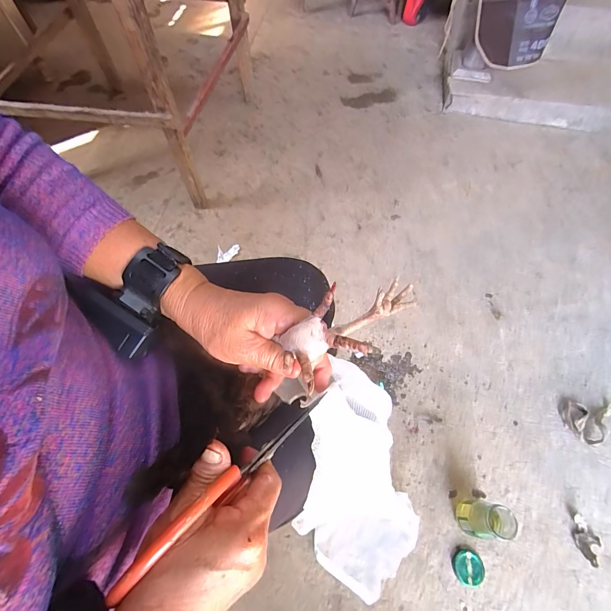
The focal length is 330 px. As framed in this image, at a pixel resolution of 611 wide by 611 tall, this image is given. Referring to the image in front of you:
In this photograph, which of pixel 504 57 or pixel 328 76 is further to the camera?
pixel 328 76

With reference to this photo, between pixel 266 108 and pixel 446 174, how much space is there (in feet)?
2.256

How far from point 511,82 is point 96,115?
122.9 centimetres

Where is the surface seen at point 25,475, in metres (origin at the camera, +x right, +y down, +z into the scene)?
(-0.127, 0.077, 0.148)

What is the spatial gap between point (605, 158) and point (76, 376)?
1482 millimetres

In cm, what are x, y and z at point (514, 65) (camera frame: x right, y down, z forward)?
(65.5, -75.5, 102.8)

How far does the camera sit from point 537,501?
65.1 cm

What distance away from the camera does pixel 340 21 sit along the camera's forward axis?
1.507 m

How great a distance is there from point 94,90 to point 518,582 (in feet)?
6.390

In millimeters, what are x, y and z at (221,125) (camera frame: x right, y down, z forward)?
(-308, -659, 1199)

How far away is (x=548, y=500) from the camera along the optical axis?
0.651 m

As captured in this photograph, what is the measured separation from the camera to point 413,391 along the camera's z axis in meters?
0.760

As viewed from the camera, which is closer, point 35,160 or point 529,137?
point 35,160

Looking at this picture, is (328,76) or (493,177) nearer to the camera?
(493,177)

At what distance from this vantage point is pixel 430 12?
4.886 feet

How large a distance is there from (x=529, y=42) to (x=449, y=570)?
137.6 centimetres

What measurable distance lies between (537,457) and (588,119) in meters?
1.138

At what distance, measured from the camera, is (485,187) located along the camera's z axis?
102.2 cm

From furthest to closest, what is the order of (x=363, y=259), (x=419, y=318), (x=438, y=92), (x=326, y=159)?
1. (x=438, y=92)
2. (x=326, y=159)
3. (x=363, y=259)
4. (x=419, y=318)

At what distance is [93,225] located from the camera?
0.258 metres

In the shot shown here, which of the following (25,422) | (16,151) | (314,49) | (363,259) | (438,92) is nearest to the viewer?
(25,422)

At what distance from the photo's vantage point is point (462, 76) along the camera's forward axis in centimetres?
114.5

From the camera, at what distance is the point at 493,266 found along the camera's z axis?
905 millimetres
